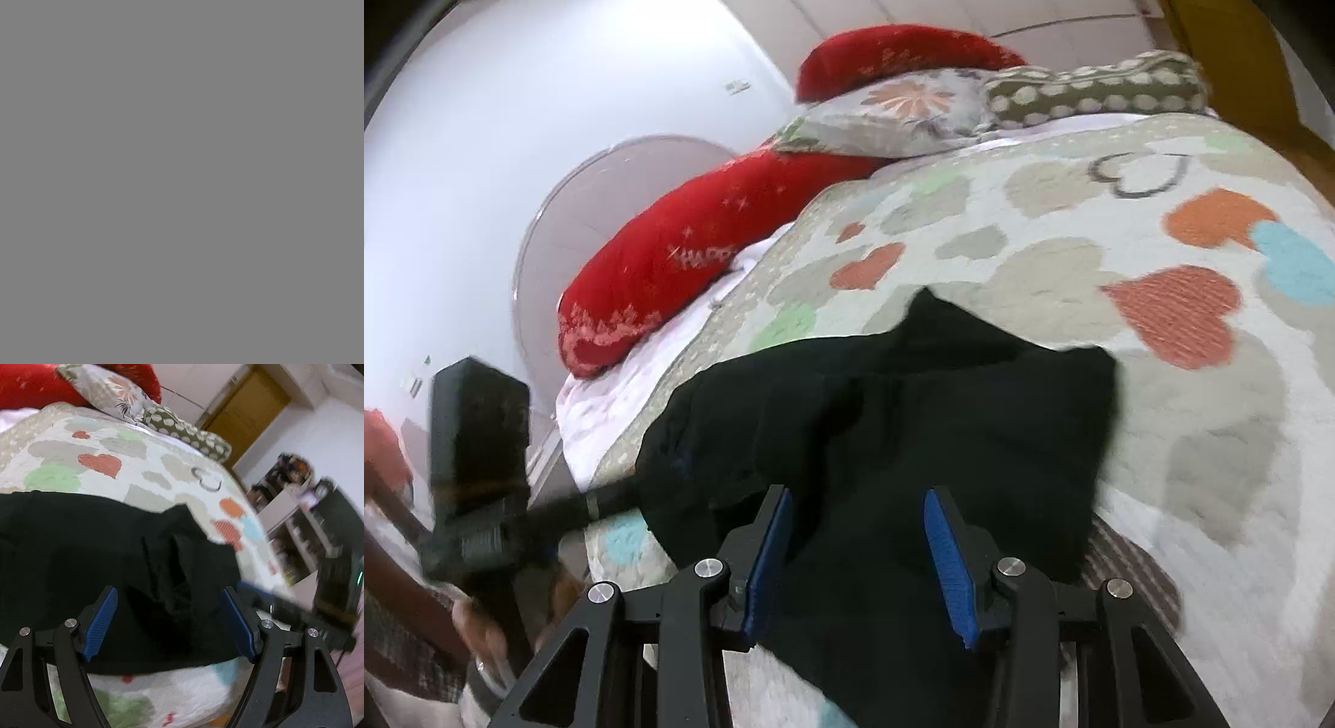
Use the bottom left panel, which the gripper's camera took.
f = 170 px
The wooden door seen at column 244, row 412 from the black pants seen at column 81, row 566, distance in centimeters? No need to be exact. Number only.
317
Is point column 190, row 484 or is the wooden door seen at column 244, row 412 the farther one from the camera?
wooden door seen at column 244, row 412
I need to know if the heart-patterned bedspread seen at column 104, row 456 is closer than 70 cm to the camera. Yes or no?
yes
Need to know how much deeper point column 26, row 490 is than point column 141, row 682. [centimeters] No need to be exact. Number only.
3
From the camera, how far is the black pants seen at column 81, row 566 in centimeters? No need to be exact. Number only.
14
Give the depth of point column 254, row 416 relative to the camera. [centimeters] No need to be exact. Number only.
214
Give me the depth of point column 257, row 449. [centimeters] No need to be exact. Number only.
254
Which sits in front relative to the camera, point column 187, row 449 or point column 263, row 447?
point column 187, row 449
